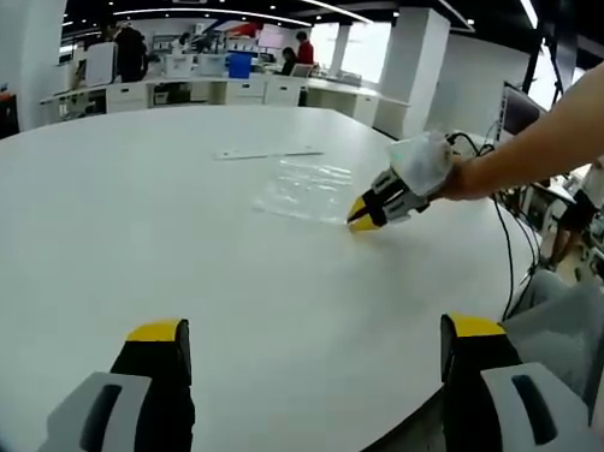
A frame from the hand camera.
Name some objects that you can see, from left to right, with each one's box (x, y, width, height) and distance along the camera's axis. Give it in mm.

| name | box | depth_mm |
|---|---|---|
| white cabinet | [106, 82, 43, 31] | 1712 |
| white cabinet | [224, 79, 42, 26] | 2303 |
| blue box | [229, 53, 24, 26] | 2247 |
| clear plastic bag | [253, 159, 100, 65] | 495 |
| white cabinet | [263, 78, 40, 29] | 2495 |
| white cabinet | [353, 95, 26, 32] | 3182 |
| computer monitor | [496, 83, 50, 58] | 643 |

